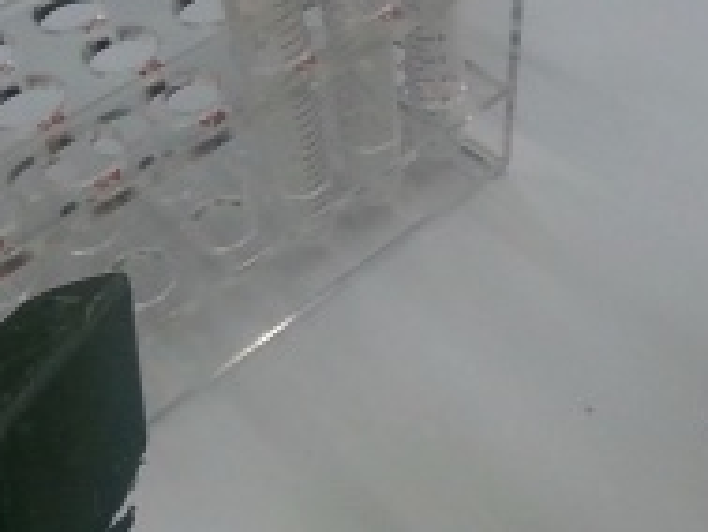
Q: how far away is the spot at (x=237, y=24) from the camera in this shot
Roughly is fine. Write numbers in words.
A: One hundred seventy-three millimetres
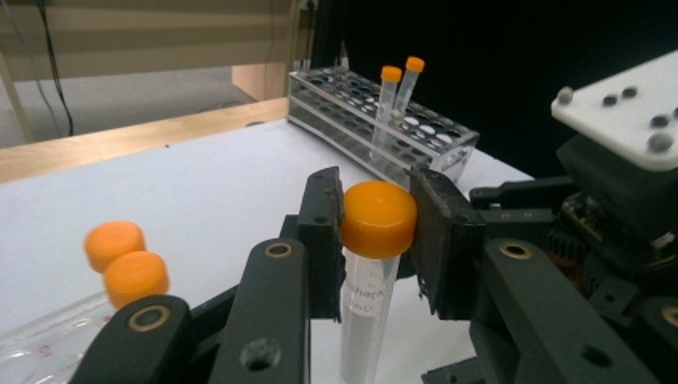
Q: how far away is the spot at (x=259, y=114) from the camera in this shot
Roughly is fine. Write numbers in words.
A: Five hundred sixty-two millimetres
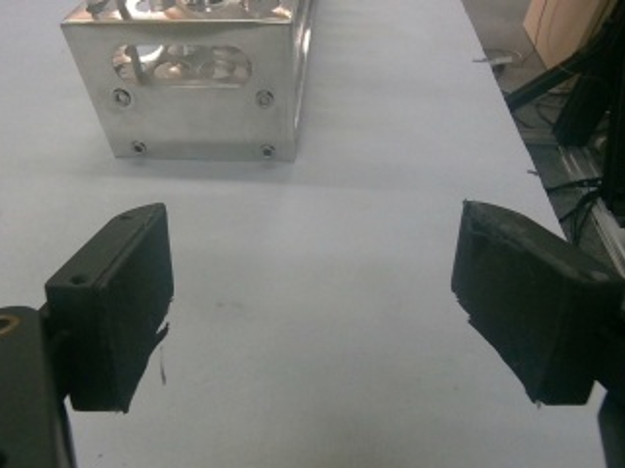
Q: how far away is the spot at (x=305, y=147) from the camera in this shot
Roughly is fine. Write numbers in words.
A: Two hundred thirty-three millimetres
